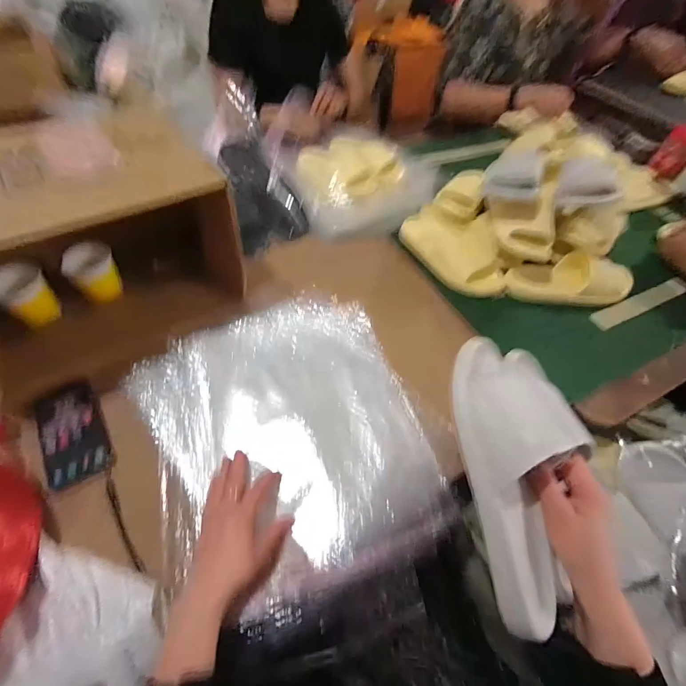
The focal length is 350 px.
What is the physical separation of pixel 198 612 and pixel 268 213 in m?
0.69

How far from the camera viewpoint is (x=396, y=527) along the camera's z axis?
451mm

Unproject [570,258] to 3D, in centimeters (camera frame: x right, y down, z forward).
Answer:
(49.6, -18.4, 76.4)

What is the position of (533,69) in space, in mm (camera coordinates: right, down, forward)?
(687, -983, 1260)

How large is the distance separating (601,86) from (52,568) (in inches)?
80.57

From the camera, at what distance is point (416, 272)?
0.80 m

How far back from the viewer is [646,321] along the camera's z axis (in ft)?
2.33

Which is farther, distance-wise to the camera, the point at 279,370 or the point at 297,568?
the point at 279,370

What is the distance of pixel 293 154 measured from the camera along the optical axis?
973 millimetres

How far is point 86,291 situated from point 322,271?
458mm

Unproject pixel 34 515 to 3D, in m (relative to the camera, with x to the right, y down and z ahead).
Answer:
(-0.359, 0.201, 0.407)

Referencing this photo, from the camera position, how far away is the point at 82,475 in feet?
1.52

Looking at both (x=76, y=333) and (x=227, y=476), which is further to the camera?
(x=76, y=333)

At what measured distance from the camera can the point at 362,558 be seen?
0.43 m

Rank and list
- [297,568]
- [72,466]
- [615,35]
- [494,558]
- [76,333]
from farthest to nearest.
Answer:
[615,35]
[76,333]
[72,466]
[297,568]
[494,558]

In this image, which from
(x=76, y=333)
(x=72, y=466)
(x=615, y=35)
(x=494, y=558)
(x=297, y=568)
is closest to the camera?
(x=494, y=558)

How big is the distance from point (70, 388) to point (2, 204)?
0.25 m

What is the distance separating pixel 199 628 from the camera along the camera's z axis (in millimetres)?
343

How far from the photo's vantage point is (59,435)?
1.586 ft

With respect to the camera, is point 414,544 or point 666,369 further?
point 666,369

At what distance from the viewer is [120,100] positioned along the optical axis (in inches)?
81.39

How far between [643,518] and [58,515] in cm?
76.9

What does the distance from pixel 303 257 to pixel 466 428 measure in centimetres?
59.0
